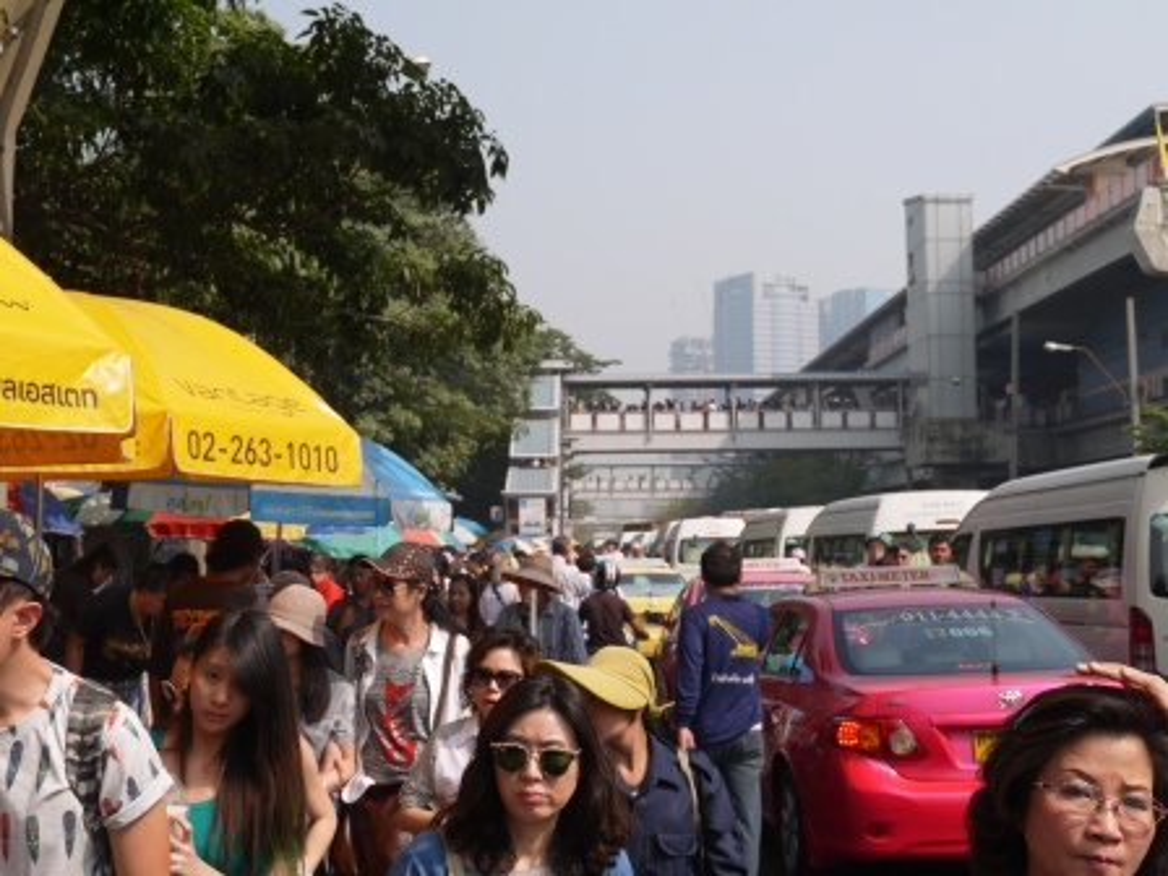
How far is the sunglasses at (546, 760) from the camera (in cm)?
268.7
